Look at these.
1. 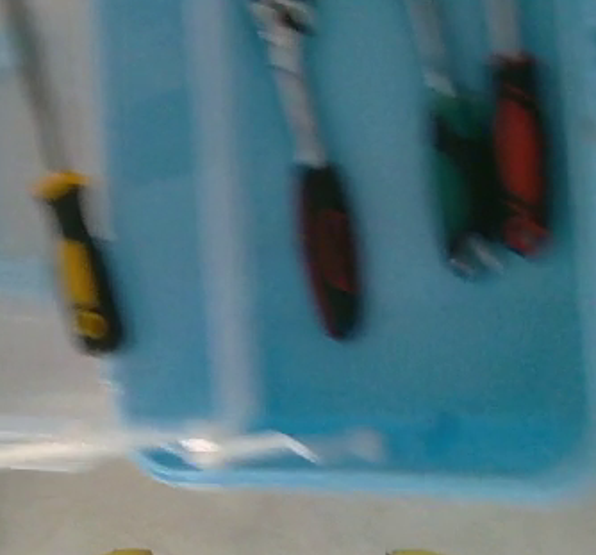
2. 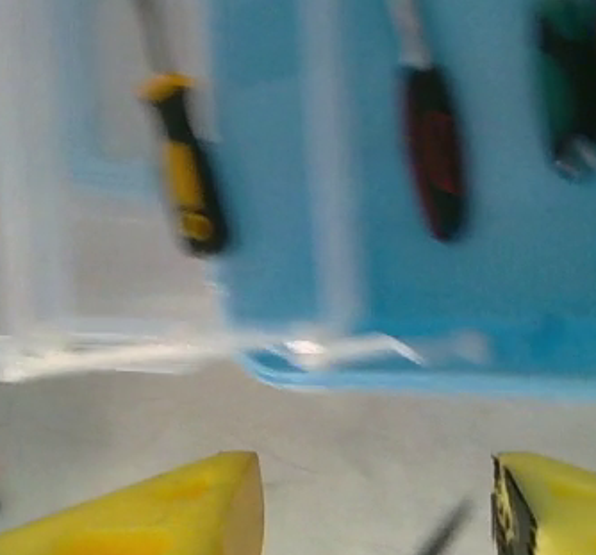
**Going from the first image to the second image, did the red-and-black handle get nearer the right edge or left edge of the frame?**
right edge

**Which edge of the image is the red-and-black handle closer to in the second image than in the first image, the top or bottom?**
top

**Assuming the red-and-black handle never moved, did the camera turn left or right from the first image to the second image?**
left

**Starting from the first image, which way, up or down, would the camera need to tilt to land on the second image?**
down

